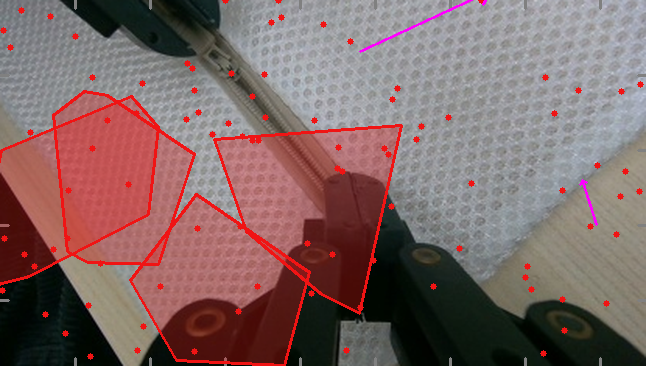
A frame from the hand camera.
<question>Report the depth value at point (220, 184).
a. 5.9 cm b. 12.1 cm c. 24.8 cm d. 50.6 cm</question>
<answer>b.</answer>
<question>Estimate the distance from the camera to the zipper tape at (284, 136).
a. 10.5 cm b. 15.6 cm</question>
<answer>a.</answer>
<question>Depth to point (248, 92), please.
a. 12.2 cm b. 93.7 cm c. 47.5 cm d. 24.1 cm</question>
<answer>a.</answer>
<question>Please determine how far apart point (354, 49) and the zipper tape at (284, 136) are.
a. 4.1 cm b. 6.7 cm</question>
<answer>a.</answer>
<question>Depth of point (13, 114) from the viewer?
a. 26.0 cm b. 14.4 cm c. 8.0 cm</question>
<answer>b.</answer>
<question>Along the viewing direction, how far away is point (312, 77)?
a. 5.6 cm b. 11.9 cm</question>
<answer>b.</answer>
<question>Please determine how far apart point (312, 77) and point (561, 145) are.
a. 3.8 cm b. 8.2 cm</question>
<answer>b.</answer>
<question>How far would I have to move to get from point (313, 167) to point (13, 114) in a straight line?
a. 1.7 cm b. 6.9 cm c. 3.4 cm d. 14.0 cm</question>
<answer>d.</answer>
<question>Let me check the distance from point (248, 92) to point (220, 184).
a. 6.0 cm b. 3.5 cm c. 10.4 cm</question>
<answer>b.</answer>
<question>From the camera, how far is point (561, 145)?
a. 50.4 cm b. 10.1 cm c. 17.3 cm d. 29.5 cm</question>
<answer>b.</answer>
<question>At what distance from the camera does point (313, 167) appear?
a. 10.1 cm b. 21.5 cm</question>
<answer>a.</answer>
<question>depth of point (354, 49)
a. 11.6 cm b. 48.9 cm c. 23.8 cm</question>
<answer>a.</answer>
